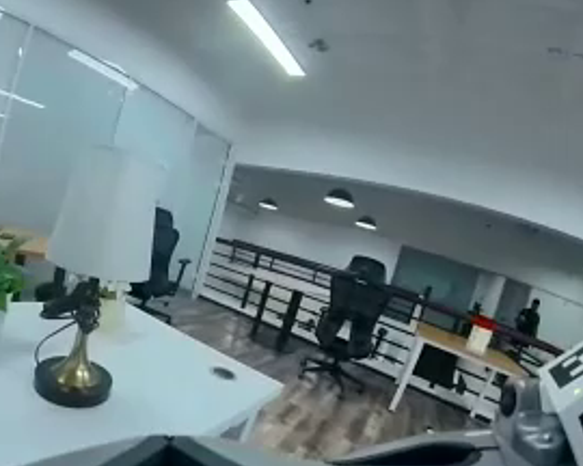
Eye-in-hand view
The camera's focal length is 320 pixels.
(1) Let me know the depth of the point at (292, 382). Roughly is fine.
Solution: The depth is 2.6 meters.
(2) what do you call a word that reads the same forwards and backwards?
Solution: it's called a palindrome, like 'level'.
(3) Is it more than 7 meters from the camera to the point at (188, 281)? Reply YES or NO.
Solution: NO.
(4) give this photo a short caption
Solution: a quiet office seen at a tilt
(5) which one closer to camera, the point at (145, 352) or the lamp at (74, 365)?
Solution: The lamp at (74, 365) is closer.
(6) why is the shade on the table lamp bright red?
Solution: it isn't red, it's white.
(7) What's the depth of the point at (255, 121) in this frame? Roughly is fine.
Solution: The point at (255, 121) sits about 4.5 meters away.
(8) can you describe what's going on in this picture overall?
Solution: it's a tilted view of an office with white walls, glass partitions and a wood-look floor. desks and black swivel chairs are spread around, and a dark railing runs across the back. part of a gripper shows along the bottom edge.
